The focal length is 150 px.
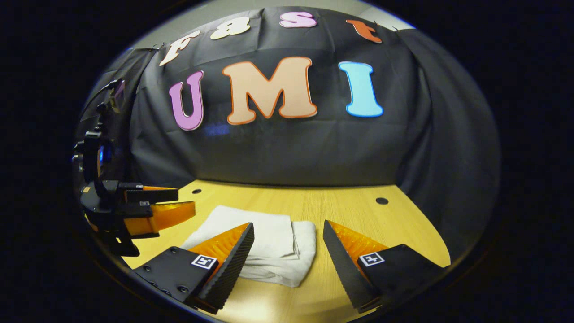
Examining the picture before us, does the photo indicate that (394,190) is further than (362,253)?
Yes

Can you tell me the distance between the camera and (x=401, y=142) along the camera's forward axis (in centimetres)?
46.0

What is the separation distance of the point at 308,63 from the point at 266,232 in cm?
60.7

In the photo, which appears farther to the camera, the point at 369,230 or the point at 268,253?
the point at 369,230

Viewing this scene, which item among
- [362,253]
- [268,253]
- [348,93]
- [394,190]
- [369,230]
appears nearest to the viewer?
[362,253]

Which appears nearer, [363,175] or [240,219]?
[240,219]

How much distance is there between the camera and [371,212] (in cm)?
40.9

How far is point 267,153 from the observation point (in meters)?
0.529

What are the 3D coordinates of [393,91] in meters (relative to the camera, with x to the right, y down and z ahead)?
(0.425, -0.333, 0.383)

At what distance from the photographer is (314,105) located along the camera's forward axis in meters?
0.438

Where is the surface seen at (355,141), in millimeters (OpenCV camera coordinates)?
(244, -96, 472)

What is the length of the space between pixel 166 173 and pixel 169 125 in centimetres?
32.1

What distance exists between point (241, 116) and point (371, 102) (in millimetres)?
478

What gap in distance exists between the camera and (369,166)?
509 mm

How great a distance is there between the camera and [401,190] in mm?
508

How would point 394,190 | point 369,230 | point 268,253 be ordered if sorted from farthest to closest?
point 394,190 > point 369,230 > point 268,253

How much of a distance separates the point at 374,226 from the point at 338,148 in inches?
12.85

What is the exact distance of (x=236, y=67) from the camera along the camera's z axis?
0.377m

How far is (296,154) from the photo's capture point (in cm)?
51.9

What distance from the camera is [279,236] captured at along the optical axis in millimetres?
311

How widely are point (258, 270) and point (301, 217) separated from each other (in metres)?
0.249

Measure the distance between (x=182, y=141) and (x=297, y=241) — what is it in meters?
0.639

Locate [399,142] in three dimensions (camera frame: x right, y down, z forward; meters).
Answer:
(0.465, -0.105, 0.461)
